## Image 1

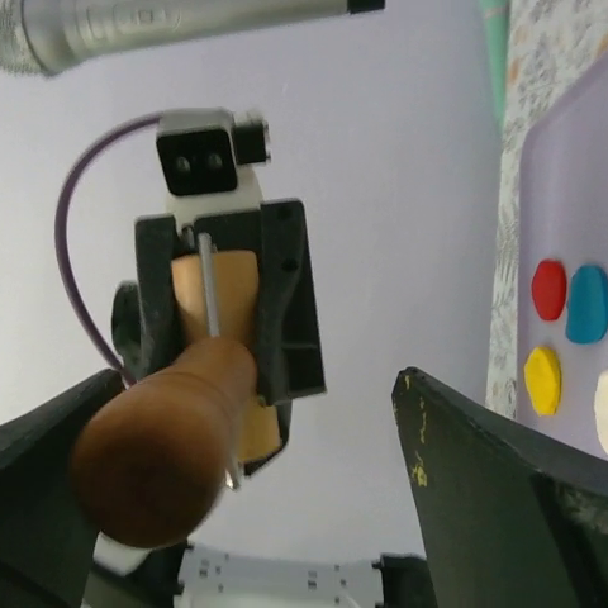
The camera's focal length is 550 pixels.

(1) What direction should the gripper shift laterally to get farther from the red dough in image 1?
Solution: left
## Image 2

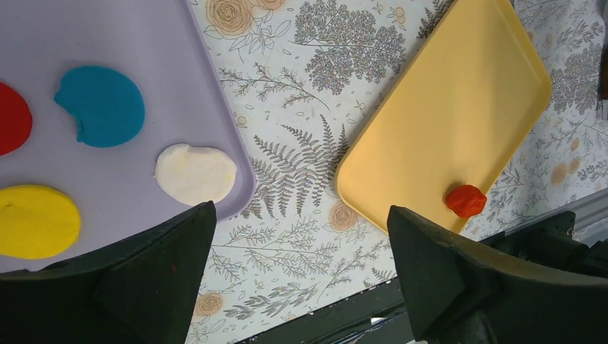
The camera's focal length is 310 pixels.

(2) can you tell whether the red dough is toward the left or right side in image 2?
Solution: left
